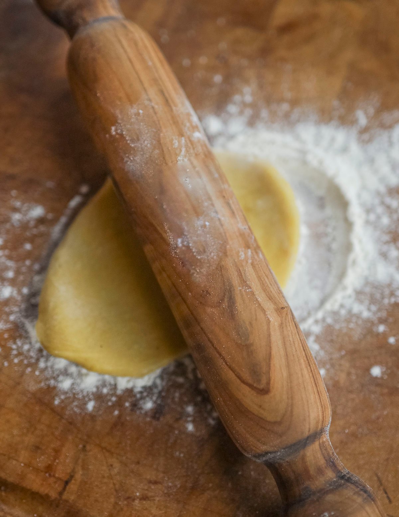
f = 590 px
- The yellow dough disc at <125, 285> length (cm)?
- 16.5cm
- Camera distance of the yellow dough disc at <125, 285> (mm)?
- 331mm
